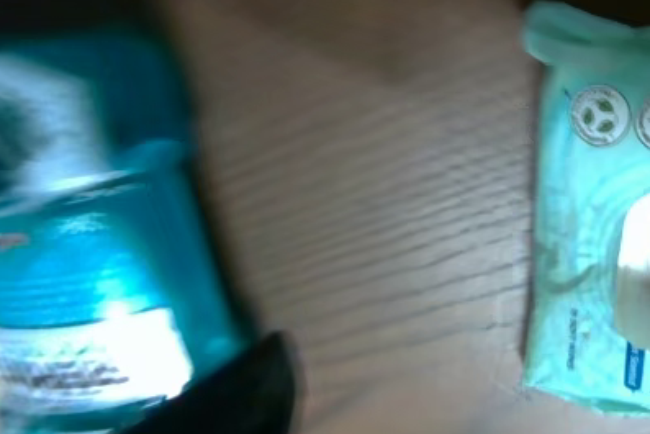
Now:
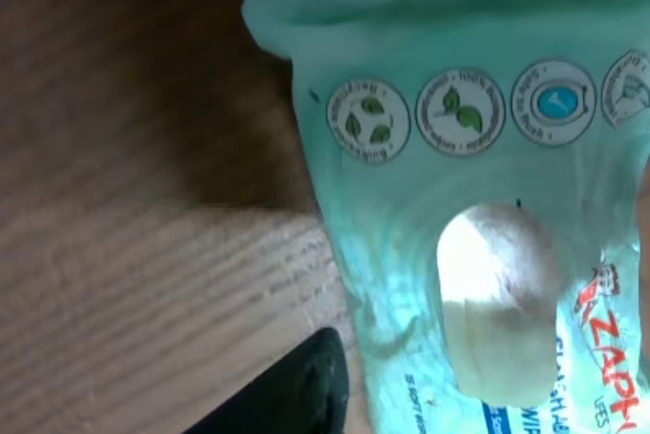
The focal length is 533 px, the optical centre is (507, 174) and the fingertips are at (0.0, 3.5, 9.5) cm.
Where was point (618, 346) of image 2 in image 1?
out of view
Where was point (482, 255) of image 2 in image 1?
out of view
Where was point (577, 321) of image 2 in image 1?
out of view
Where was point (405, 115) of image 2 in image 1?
[627, 116]
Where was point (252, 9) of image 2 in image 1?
[531, 29]
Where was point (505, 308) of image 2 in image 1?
out of view
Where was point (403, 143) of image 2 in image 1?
[620, 135]
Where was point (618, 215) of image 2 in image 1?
out of view
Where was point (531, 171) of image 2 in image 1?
out of view
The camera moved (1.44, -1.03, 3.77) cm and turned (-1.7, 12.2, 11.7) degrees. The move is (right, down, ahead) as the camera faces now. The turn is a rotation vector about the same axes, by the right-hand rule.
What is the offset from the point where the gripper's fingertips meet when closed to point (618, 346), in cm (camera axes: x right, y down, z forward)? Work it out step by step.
Same point in image 1: out of view, so can't triangulate
Depth by eye ≈ 11.1 cm
Right of the camera = (x - centre x) × depth / focal length = (618 - 507) × 11.1 / 533 = 2.3 cm
Down from the camera = (y - centre y) × depth / focal length = (346 - 174) × 11.1 / 533 = 3.6 cm
Offset = (right, down, depth) - fingertips = (2.3, 3.6, 11.1) - (0.0, 3.5, 9.5) = (2.3, 0.1, 1.6) cm
Between the fingers? maybe
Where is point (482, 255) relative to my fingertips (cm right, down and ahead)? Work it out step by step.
Same point in image 1: out of view, so can't triangulate
Depth by eye ≈ 9.8 cm
Right of the camera = (x - centre x) × depth / focal length = (482 - 507) × 9.8 / 533 = -0.5 cm
Down from the camera = (y - centre y) × depth / focal length = (255 - 174) × 9.8 / 533 = 1.5 cm
Offset = (right, down, depth) - fingertips = (-0.5, 1.5, 9.8) - (0.0, 3.5, 9.5) = (-0.5, -2.0, 0.3) cm
Between the fingers? maybe
